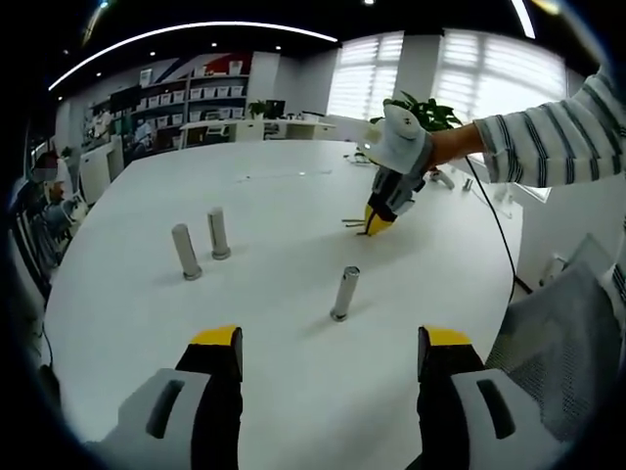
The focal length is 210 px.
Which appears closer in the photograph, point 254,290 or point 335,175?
point 254,290

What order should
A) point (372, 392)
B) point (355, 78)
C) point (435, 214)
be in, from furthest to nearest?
1. point (355, 78)
2. point (435, 214)
3. point (372, 392)

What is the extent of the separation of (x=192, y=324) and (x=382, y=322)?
195 mm

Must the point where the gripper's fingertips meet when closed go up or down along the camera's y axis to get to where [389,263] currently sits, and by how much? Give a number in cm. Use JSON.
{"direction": "up", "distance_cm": 2.3}

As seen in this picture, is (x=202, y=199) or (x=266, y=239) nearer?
(x=266, y=239)

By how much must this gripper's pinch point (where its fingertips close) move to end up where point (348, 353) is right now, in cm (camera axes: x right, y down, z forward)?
(1.7, 4.6, 5.1)

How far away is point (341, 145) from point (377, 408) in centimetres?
122.9

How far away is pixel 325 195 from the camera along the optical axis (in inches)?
17.80

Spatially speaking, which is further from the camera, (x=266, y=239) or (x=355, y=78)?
(x=355, y=78)

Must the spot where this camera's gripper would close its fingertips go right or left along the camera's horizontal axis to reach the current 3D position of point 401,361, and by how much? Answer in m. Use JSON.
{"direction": "right", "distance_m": 0.068}

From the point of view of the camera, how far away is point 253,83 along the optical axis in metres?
3.684

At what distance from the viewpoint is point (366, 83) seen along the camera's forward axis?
2.741 metres

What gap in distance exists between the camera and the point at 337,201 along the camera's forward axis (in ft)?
1.429

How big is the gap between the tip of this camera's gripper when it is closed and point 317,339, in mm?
70

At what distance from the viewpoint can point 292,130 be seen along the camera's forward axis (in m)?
3.516

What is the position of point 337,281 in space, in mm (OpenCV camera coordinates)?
(14, 51, 242)

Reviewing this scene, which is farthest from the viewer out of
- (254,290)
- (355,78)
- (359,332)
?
(355,78)

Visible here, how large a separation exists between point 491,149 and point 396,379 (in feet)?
0.921

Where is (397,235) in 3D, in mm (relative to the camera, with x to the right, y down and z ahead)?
(126, -6, 353)

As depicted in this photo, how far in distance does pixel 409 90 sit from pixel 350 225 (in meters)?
2.875

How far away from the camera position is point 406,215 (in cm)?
43.1

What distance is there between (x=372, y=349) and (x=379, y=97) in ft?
11.486

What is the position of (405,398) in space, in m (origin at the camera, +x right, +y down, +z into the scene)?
(0.068, 0.138, 0.131)

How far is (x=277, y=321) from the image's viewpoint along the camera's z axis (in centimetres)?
18.5

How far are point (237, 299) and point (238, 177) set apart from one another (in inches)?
14.99

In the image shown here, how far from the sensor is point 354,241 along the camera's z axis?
0.319 metres

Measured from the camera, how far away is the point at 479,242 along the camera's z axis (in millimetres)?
398
